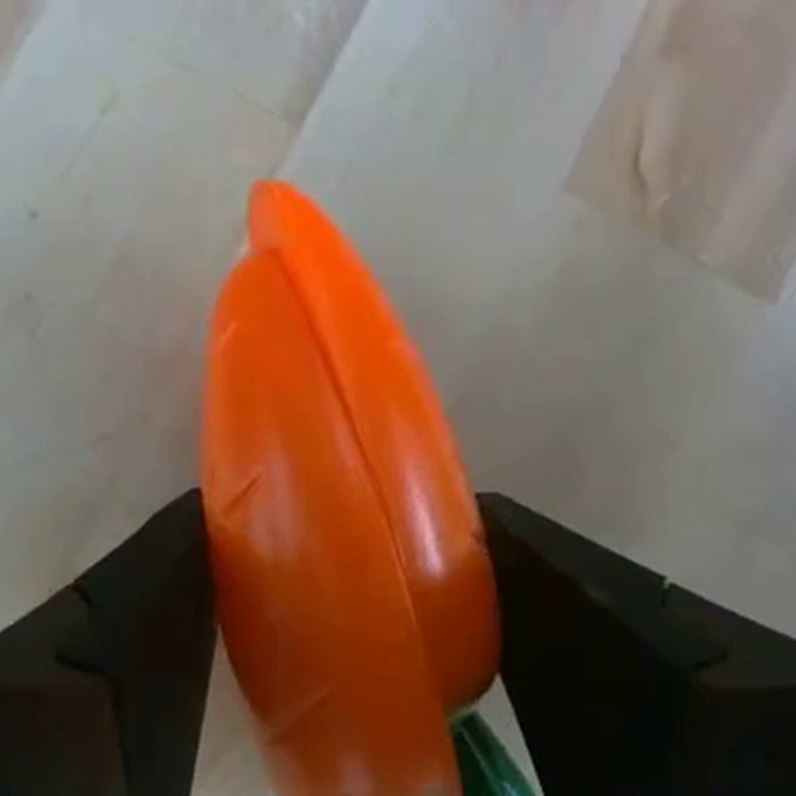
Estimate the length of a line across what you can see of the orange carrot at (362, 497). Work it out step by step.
Actual size ≈ 3.2 cm
Edge pixels: (205, 529), (463, 477)
Size in the image = √((463 − 205)² + (529 − 477)²) = 263 px
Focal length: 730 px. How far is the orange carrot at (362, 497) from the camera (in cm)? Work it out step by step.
Depth = focal length × actual size / size in the image = 730 × 3.2 / 263 = 8.9 cm
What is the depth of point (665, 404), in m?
0.12
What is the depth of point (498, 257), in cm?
12.2
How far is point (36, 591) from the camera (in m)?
0.11
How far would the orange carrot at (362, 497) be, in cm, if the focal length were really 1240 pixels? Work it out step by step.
Depth = focal length × actual size / size in the image = 1240 × 3.2 / 263 = 15.1 cm
